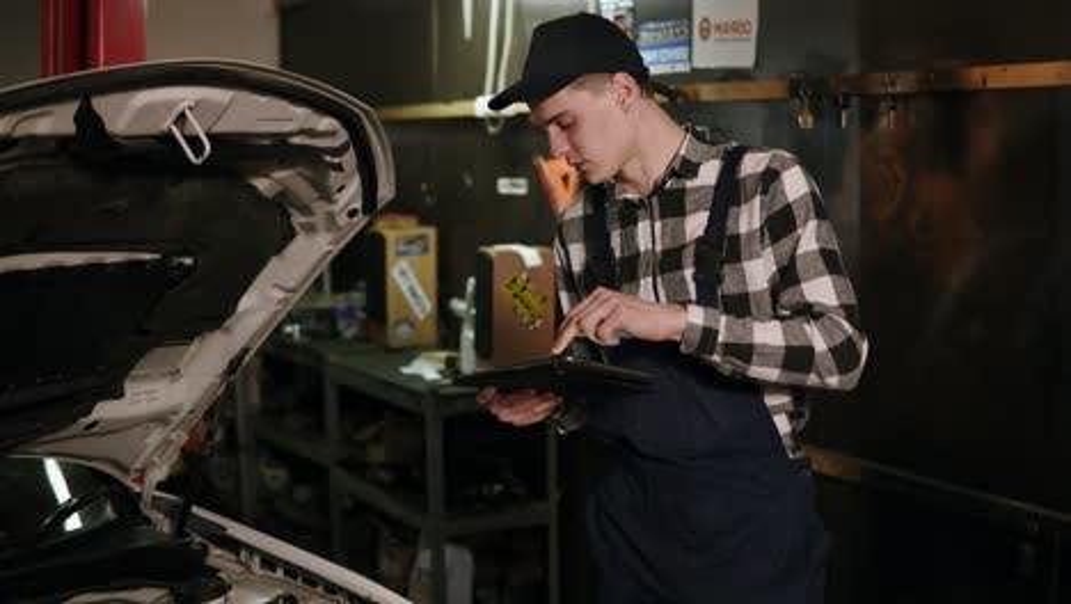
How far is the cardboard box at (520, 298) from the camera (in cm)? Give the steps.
Edge pixels: (515, 243), (514, 364)
Actual span ~ 33.3 cm
Span in the image = sqrt((515 - 514)**2 + (364 - 243)**2) = 121 px
Focal length ~ 1210 px
Depth = focal length * actual span / span in the image = 1210 * 33.3 / 121 = 333.0 cm
